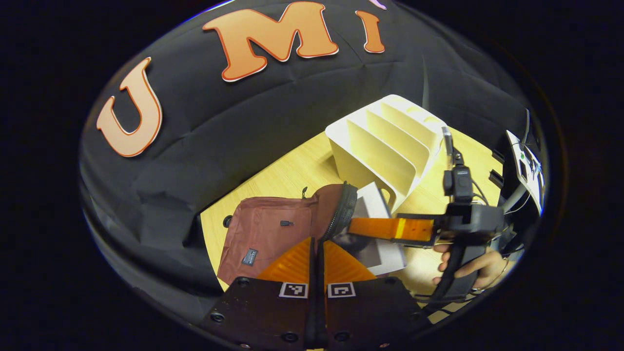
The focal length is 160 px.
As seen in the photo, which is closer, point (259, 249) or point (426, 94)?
point (259, 249)

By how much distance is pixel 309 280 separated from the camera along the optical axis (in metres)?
0.075

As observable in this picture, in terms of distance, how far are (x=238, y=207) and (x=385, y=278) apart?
0.383 metres

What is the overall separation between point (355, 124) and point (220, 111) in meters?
0.354

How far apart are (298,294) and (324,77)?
1.848ft

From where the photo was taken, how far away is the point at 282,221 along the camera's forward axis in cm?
34.7

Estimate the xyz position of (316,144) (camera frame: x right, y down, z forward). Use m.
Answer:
(0.021, -0.152, 0.614)

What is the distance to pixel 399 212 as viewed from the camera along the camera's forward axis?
1.174 feet

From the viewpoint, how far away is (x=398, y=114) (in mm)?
404

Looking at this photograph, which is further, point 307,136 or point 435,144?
point 307,136

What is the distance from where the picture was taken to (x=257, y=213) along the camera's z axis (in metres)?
0.359

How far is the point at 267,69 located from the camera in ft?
0.983

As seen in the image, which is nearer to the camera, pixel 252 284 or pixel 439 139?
pixel 252 284

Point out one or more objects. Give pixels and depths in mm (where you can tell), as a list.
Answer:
- bookshelf (384,146): 335 mm
- book (388,257)
- schoolbag (272,229): 340 mm
- table (287,171): 559 mm

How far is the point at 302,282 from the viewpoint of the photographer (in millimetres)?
73

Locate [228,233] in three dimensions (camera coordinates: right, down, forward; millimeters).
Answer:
(-207, 159, 333)

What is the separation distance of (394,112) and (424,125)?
111 millimetres

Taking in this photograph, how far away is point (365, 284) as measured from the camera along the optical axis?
61mm
